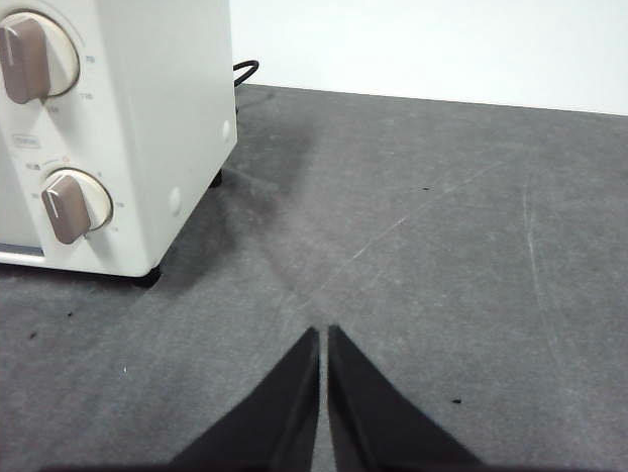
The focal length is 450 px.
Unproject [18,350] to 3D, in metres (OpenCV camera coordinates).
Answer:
(-0.163, 0.063, 0.255)

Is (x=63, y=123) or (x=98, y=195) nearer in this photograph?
(x=63, y=123)

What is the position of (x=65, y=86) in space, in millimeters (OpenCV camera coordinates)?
(-112, -67, 207)

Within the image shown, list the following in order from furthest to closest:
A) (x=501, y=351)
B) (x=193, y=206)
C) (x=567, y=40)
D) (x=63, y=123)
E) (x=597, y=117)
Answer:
(x=597, y=117)
(x=567, y=40)
(x=193, y=206)
(x=501, y=351)
(x=63, y=123)

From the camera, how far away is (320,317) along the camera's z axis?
288 mm

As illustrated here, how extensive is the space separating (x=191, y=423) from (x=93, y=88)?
164 mm

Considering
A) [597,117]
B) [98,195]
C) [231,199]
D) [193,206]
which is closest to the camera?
[98,195]

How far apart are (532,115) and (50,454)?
65.5cm

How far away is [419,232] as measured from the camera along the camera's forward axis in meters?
0.37

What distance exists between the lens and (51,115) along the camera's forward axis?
21.7 centimetres

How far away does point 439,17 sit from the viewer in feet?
1.97

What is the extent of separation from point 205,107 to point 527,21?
48.0 cm

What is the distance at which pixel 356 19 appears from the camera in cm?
61.7

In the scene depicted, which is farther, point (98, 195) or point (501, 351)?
point (501, 351)

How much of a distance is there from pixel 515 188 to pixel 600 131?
0.24 meters

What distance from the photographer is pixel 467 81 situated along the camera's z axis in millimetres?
643

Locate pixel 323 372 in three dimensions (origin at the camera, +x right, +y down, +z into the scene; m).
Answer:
(0.005, 0.074, 0.248)

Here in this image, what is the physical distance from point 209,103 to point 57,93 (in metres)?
0.14

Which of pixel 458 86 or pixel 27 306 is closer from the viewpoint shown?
pixel 27 306

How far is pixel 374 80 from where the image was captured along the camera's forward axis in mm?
659

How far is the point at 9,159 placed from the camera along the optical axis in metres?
0.24

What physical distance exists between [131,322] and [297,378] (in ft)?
0.70

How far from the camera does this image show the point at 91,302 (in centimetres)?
28.9
